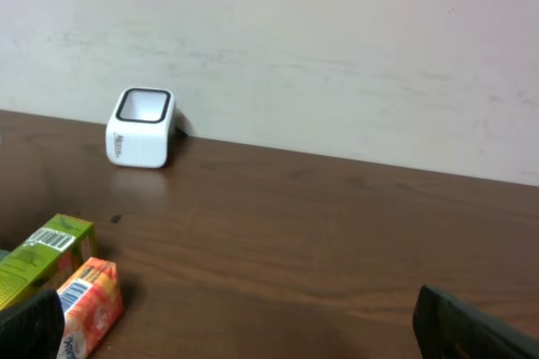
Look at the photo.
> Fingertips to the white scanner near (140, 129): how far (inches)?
Close to 16.8 inches.
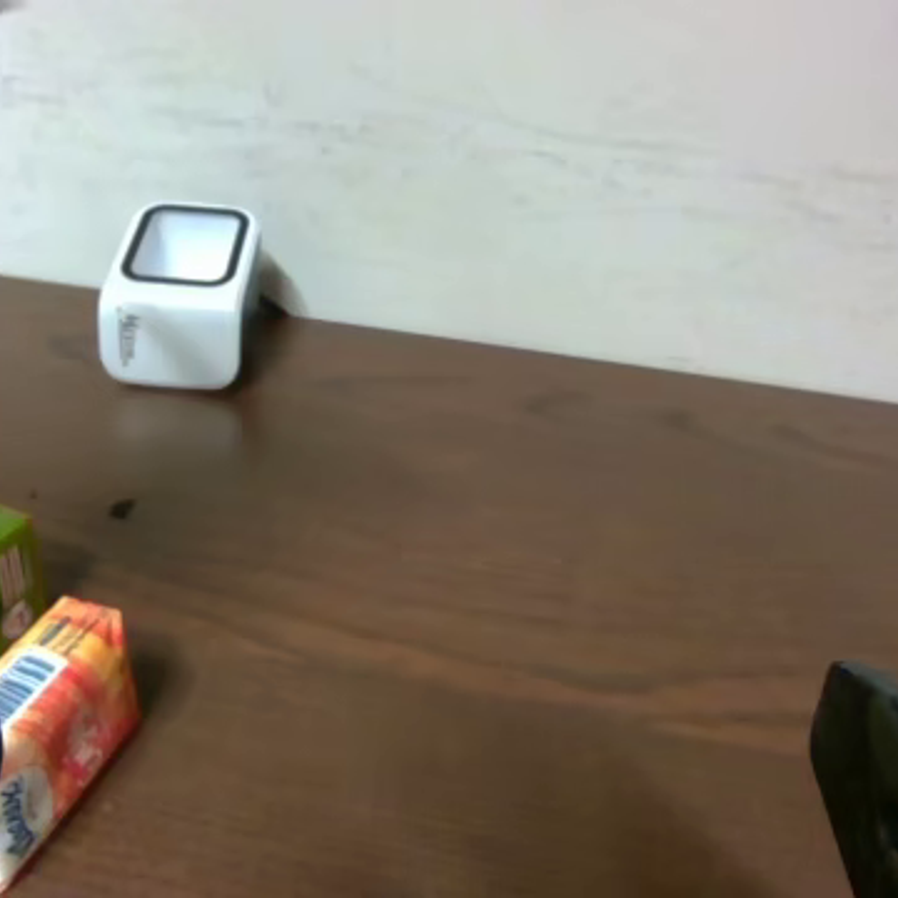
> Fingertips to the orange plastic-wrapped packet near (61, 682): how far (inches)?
Close to 7.1 inches.
